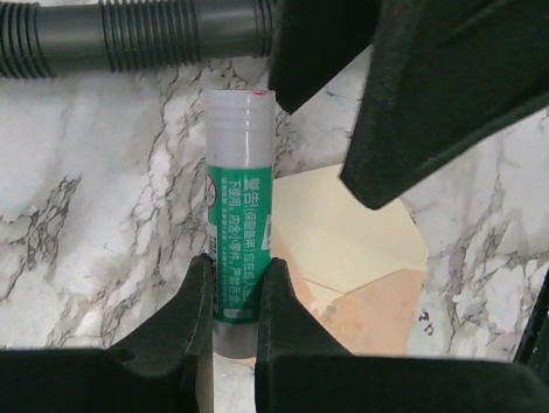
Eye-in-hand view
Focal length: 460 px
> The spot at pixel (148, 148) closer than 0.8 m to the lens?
yes
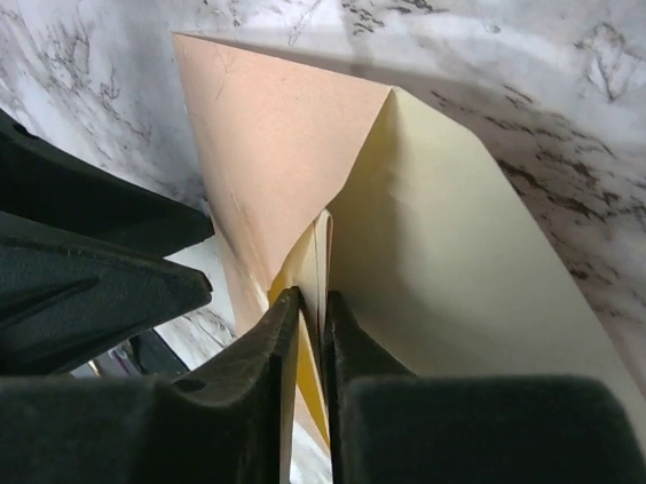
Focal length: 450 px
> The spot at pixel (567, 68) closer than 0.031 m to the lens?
no
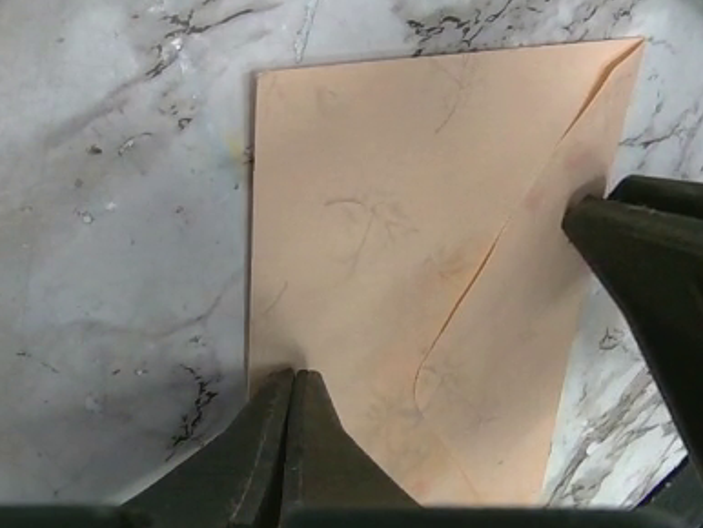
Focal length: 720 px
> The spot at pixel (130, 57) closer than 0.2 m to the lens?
yes
